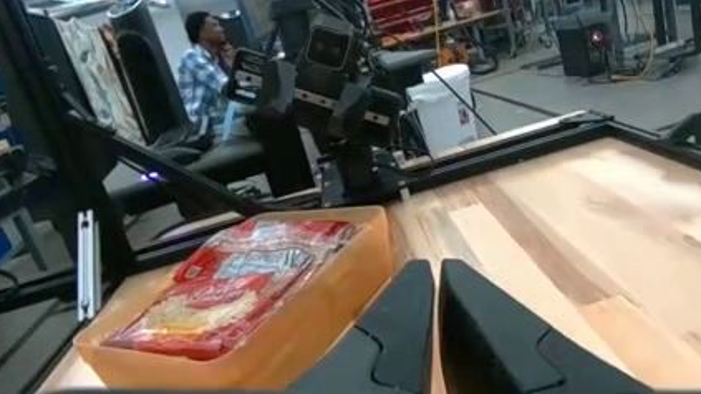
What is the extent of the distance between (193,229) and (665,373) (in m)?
0.62

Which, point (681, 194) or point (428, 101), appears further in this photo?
point (428, 101)

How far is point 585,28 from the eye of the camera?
141.03 inches

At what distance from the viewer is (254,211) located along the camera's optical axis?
74.8 centimetres

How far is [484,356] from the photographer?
69mm

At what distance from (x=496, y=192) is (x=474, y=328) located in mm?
596

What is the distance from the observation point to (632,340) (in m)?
0.34

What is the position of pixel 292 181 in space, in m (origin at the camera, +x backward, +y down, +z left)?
(-1.009, -0.030, 0.106)

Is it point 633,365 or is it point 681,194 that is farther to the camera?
point 681,194

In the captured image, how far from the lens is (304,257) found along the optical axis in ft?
1.55

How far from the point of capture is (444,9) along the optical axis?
404.8 centimetres

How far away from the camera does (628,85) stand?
3.39 meters

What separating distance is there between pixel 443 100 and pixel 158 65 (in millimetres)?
1287

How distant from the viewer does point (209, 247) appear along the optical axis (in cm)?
55.7

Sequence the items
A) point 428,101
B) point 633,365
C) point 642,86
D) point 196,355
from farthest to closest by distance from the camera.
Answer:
point 642,86 > point 428,101 > point 196,355 > point 633,365

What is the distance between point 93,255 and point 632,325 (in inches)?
23.18

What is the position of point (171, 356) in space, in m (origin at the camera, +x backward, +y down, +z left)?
(-0.381, 0.111, 0.124)

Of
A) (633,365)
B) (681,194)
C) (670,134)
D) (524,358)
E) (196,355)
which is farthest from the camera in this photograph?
(670,134)

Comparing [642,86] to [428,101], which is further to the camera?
[642,86]

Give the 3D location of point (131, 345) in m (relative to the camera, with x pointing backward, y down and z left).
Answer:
(-0.410, 0.111, 0.163)

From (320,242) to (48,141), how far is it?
376 millimetres

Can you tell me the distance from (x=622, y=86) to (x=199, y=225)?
3.38 metres

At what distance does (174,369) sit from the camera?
1.265 ft
